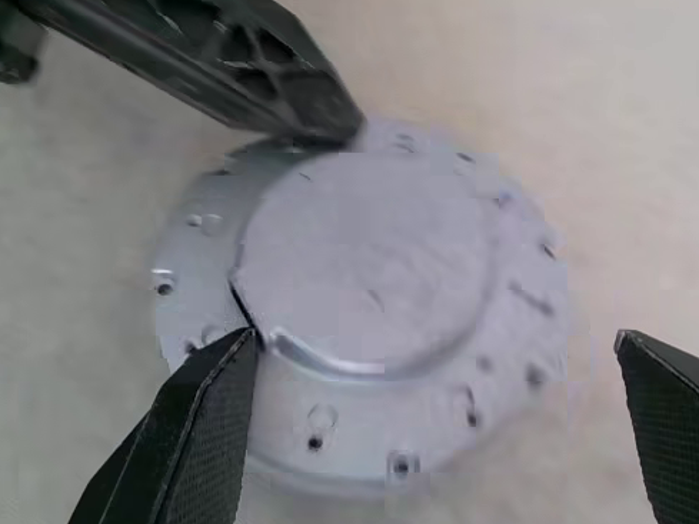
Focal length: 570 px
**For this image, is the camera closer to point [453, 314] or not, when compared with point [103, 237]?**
yes

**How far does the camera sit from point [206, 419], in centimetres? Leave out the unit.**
7.7

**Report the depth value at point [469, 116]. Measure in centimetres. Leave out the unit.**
16.8

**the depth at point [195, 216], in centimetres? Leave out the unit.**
12.0

